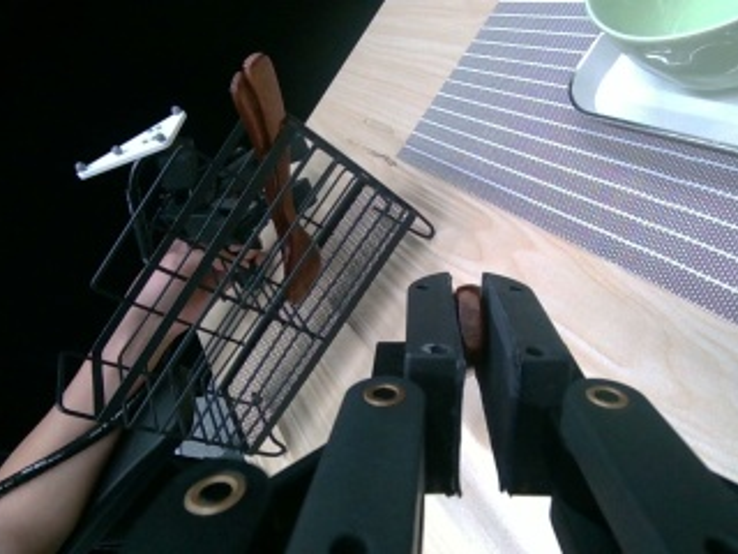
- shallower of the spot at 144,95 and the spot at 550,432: The spot at 550,432.
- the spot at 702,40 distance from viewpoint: 18.3 cm.
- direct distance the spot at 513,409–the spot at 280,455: 33.3 cm.
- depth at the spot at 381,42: 52.7 cm.
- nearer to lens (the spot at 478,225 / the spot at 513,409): The spot at 513,409.
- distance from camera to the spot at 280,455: 37.6 cm.
